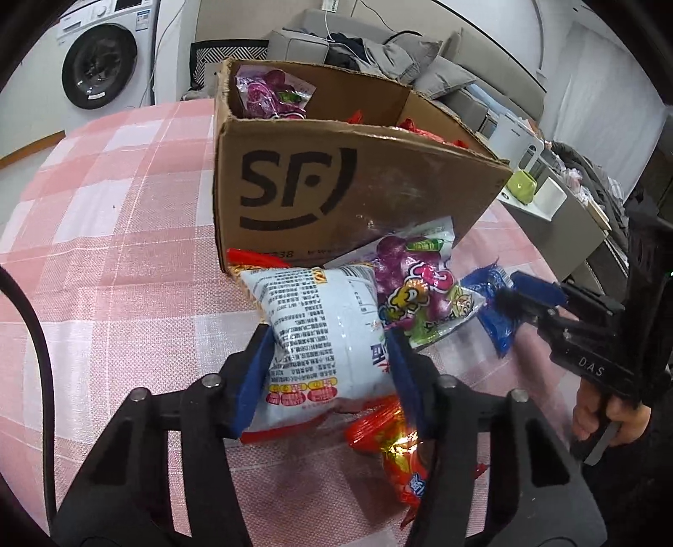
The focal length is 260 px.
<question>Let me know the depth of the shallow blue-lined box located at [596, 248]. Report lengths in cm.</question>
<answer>Shallow blue-lined box not visible.</answer>
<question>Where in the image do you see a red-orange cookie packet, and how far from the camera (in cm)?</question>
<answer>[394, 450], 13 cm</answer>
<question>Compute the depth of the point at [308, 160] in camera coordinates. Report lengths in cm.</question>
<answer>13</answer>
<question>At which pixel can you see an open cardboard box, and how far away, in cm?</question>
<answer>[337, 184], 15 cm</answer>
